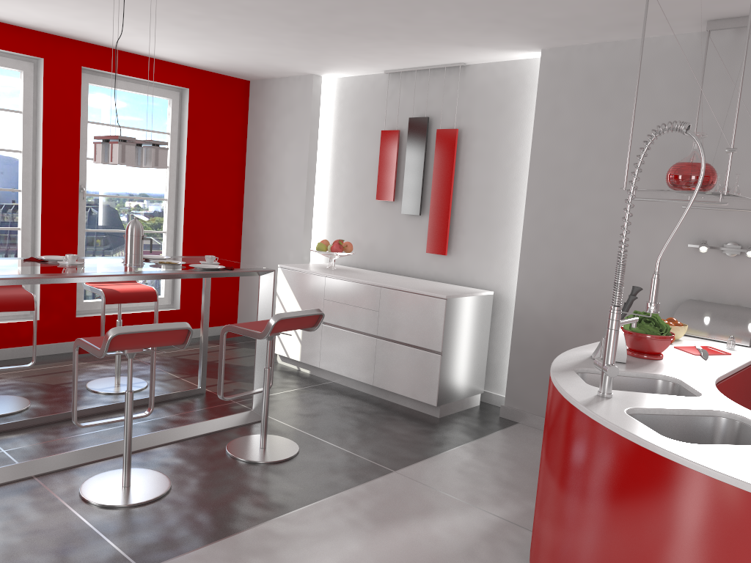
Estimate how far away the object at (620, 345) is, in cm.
280.2
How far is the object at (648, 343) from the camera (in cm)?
294.2
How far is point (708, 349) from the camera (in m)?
3.169
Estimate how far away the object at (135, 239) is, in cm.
384.6
